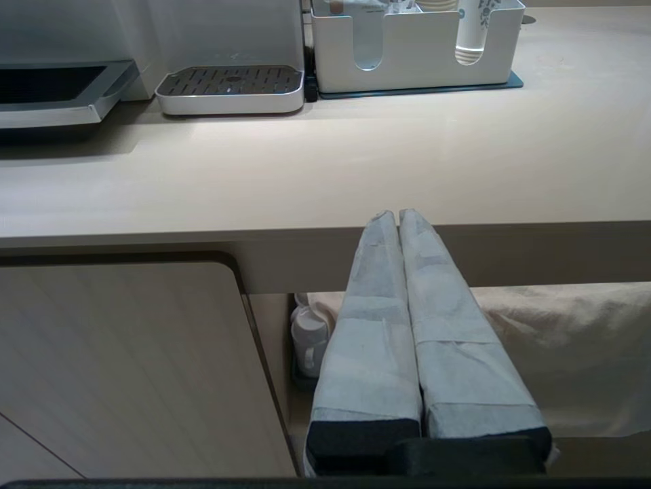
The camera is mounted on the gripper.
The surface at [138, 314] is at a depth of 513mm.
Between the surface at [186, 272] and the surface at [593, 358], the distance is 685mm.
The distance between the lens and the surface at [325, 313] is 740mm.
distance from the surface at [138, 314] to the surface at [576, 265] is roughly 484mm
